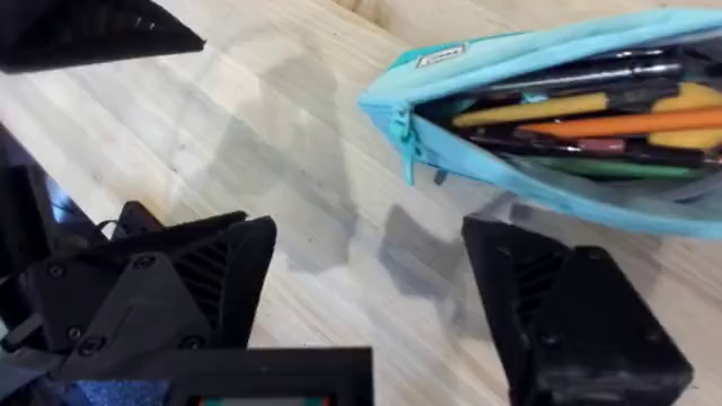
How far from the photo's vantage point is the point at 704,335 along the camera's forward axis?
0.251m

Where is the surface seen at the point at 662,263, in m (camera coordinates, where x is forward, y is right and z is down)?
(0.259, 0.186, 0.042)

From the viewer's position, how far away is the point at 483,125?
0.881ft

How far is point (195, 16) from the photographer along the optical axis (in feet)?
1.371

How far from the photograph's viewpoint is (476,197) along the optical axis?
0.306 m

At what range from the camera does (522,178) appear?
0.204 meters

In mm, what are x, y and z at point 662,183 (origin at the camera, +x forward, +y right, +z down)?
(233, 167, -8)

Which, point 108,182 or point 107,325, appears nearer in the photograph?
point 107,325

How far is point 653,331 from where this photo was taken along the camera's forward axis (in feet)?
0.362

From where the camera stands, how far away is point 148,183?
46.1cm

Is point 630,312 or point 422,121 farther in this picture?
point 422,121

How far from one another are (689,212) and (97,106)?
57.2 cm

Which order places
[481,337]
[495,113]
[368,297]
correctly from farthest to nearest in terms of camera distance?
[368,297] → [481,337] → [495,113]

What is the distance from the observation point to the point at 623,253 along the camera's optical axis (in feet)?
0.878

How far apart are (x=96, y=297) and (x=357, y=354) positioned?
0.151 m

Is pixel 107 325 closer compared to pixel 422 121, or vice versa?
pixel 107 325

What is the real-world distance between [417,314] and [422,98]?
7.23 inches

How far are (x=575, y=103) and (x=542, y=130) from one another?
0.023 meters

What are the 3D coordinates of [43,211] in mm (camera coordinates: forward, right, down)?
(217, -170, 8)

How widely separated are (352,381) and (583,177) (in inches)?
8.50

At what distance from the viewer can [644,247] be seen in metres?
0.262

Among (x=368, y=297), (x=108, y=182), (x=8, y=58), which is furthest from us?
(x=108, y=182)

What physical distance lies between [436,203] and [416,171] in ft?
0.096
